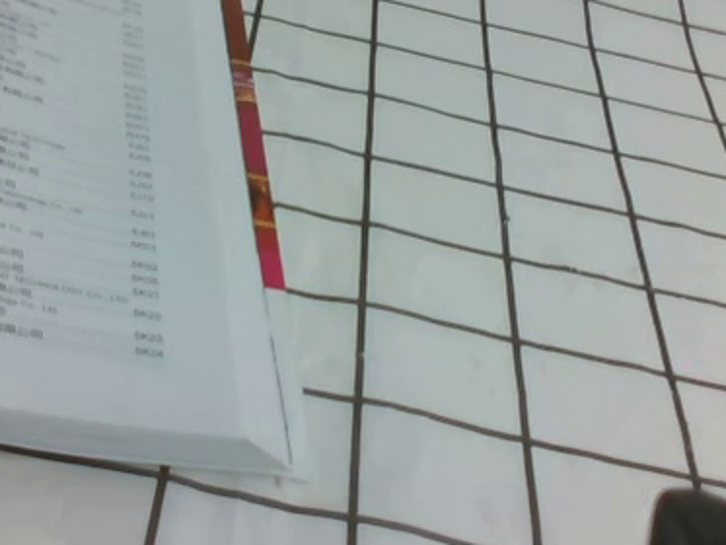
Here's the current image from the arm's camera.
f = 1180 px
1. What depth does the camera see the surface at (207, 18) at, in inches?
17.0in.
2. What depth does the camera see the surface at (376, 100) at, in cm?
44.8cm.
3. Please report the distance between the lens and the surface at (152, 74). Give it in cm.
39.4cm.
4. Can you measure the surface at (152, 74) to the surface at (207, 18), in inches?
1.9in.
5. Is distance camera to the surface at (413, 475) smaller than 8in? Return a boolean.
False
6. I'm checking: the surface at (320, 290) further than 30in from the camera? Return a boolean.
False
